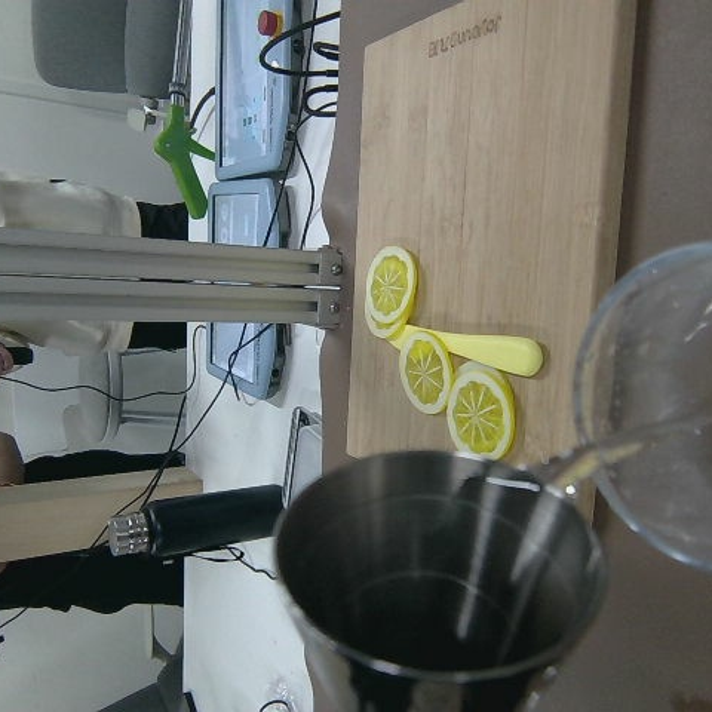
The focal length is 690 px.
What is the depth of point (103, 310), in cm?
50.2
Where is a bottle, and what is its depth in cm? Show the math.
Position in the image: (195, 522)
Opposite edges: (192, 496), (200, 549)
Apparent span = sqrt((200 - 192)^2 + (549 - 496)^2) = 54 px
Physical span ≈ 6.7 cm
Depth = focal length * physical span / apparent span = 690 * 6.7 / 54 = 85.6 cm
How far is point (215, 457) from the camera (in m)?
1.168
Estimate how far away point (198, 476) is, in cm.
123.6
